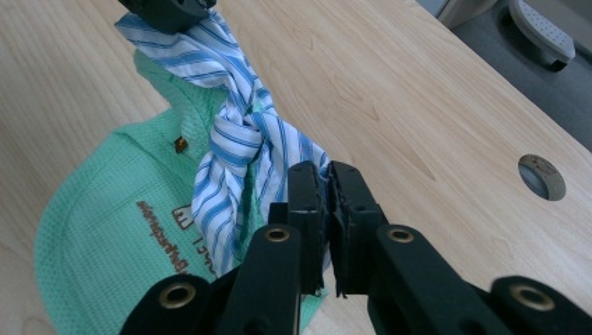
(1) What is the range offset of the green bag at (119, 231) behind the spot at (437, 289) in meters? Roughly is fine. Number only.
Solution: 0.13
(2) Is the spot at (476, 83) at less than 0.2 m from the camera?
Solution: No
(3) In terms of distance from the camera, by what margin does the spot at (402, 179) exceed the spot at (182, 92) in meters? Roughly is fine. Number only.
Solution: 0.11
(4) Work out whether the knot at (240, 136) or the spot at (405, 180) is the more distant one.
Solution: spot at (405, 180)
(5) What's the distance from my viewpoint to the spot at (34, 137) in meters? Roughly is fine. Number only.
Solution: 0.21
